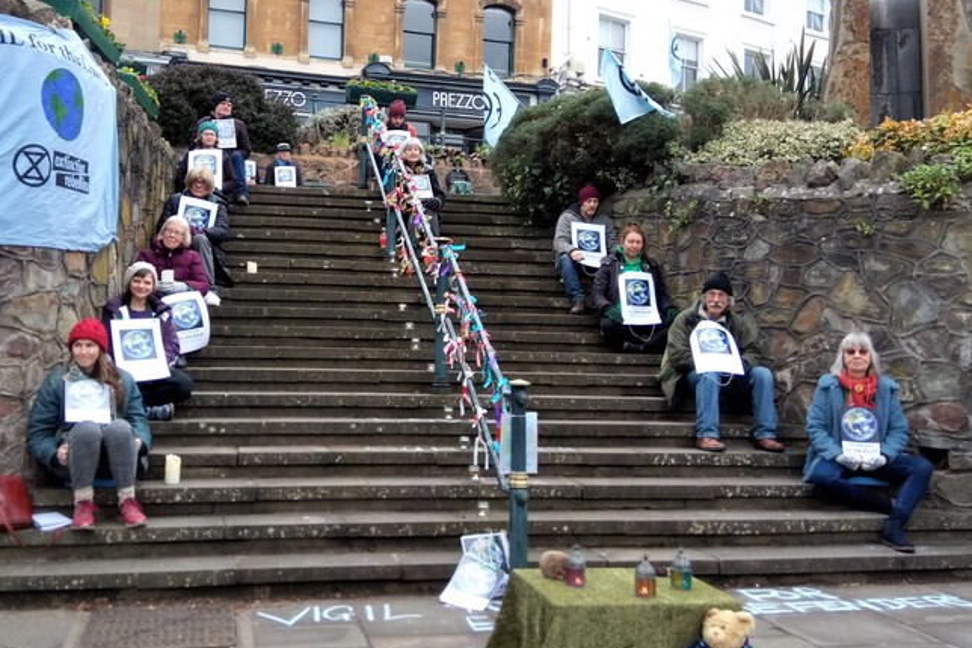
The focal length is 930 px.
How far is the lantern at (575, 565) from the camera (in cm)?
418.0
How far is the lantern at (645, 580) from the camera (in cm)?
410.2
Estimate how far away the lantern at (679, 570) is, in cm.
421.9
